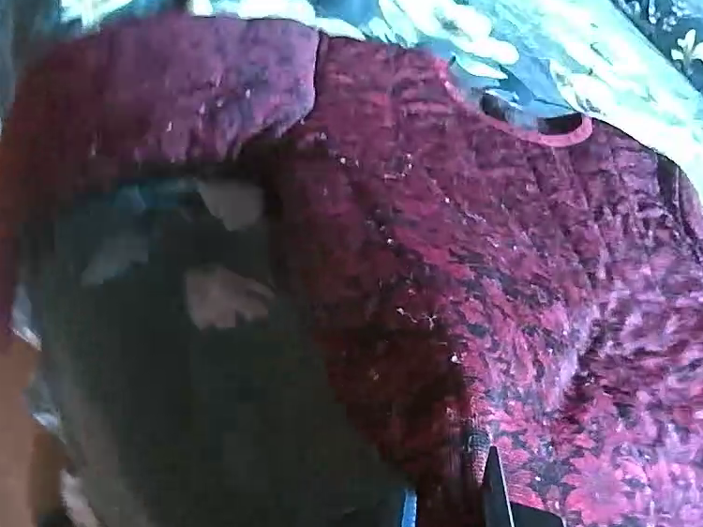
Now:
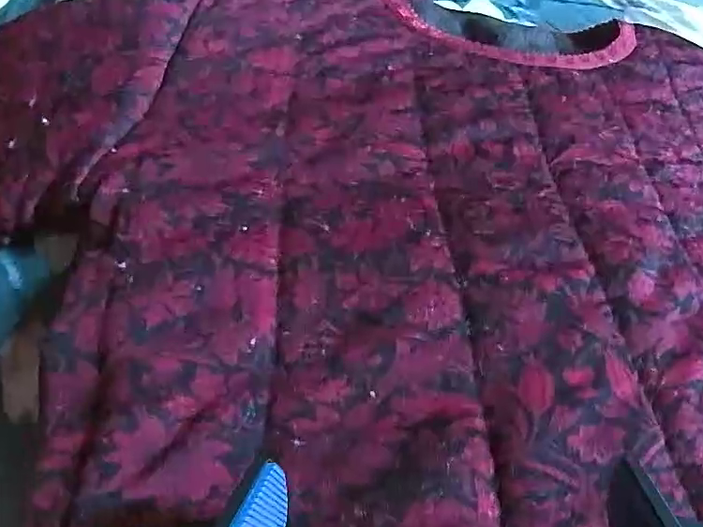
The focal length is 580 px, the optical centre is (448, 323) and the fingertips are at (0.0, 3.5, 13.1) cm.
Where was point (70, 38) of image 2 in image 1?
[234, 46]
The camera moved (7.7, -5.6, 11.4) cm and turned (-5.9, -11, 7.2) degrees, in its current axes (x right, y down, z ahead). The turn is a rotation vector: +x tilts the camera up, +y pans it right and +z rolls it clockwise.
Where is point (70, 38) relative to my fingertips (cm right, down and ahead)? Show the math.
In image 1: (234, 46)
Lens distortion: too large to triangulate
Depth ≈ 20.6 cm
Right of the camera ≈ -17.9 cm
Down from the camera ≈ -13.5 cm
From the fingertips = (right, down, depth) - fingertips = (-17.9, -13.5, 20.6) - (0.0, 3.5, 13.1) = (-17.9, -17.0, 7.5) cm
Between the fingers? no
